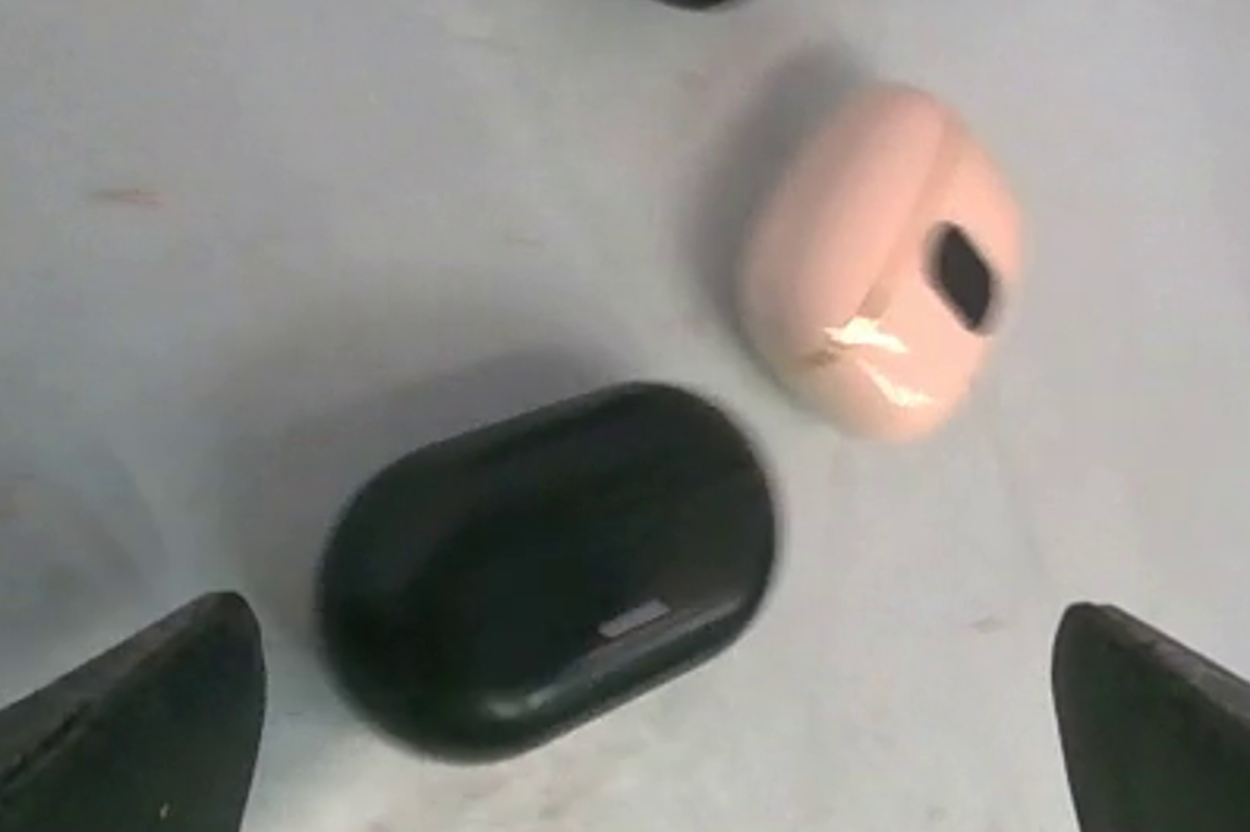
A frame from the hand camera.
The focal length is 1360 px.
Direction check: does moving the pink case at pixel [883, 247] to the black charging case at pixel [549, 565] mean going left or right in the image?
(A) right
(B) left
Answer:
B
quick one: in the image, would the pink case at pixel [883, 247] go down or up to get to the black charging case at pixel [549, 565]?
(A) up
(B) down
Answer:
B
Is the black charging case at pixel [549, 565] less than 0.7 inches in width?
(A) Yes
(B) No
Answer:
B
